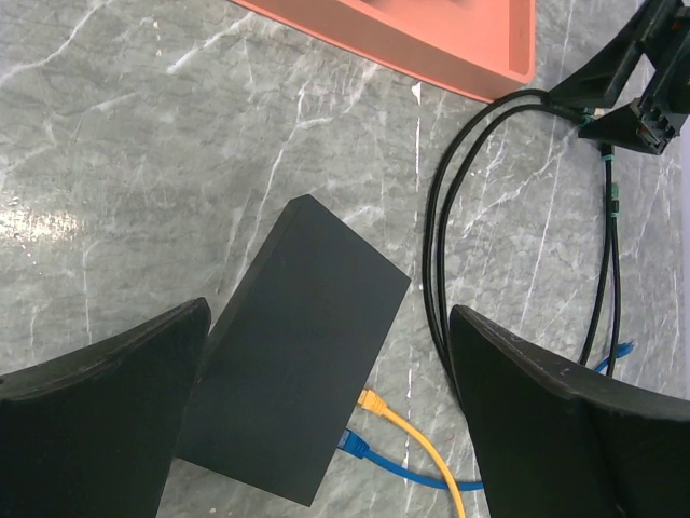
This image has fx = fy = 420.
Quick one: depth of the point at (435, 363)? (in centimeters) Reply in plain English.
Measured from the camera, the point at (435, 363) is 34.4 centimeters away.
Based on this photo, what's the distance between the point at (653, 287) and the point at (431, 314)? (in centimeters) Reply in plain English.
Measured in 3D, the distance from the point at (653, 287) to the point at (431, 314) is 46.2 centimeters.
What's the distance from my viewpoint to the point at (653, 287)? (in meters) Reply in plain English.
From the lens, the point at (653, 287) is about 0.604 meters away.
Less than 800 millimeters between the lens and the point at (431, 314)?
yes
